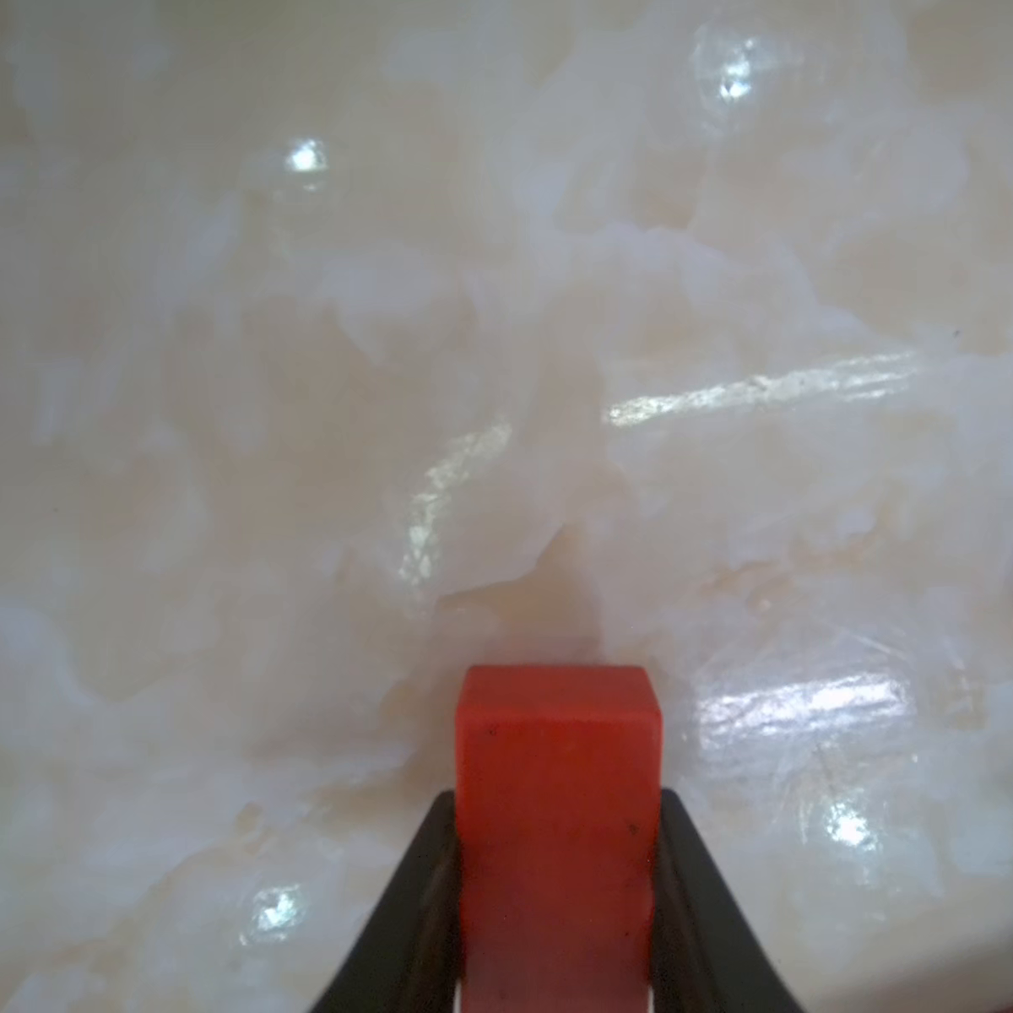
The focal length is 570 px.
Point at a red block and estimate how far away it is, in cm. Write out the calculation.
Pixel: (557, 796)
Edges: (459, 839), (655, 839)
Apparent span = 655 − 459 = 196 px
Real span ≈ 2.8 cm
Depth = focal length × real span ÷ apparent span = 570 × 2.8 ÷ 196 = 8.1 cm
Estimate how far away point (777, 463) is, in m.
0.10
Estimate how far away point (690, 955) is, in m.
0.07
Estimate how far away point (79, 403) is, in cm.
9.9
